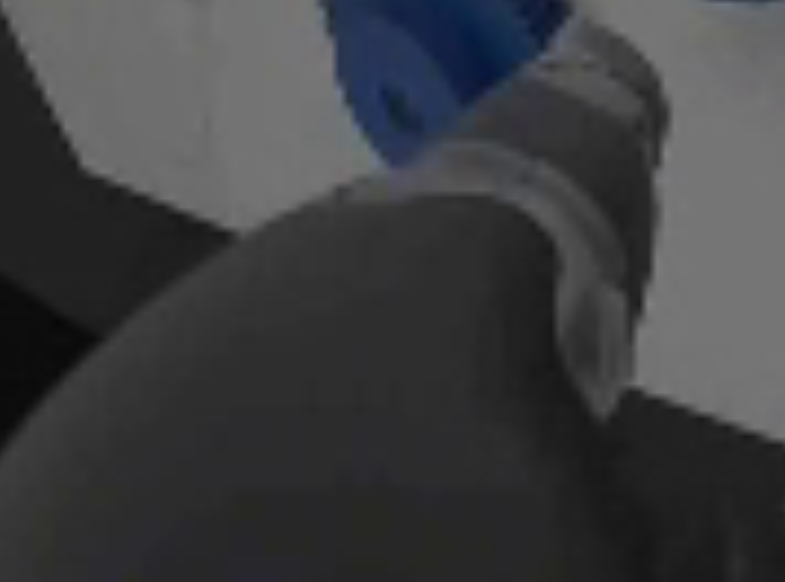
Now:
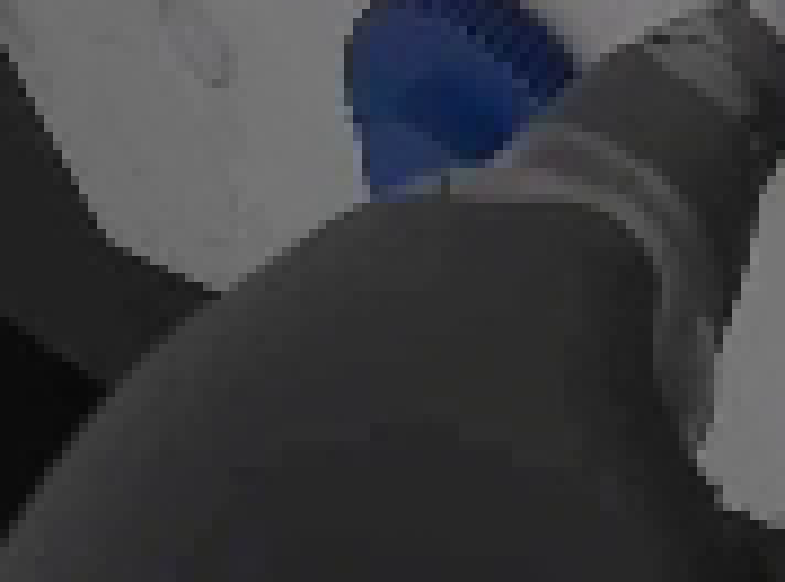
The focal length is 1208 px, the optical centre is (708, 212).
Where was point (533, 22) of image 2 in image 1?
out of view
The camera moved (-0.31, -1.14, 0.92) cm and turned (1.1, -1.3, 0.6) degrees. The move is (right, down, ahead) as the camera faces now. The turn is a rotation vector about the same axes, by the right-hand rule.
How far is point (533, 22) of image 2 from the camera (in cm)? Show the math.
Match in image 1: out of view, so can't triangulate
Depth by eye ≈ 19.6 cm
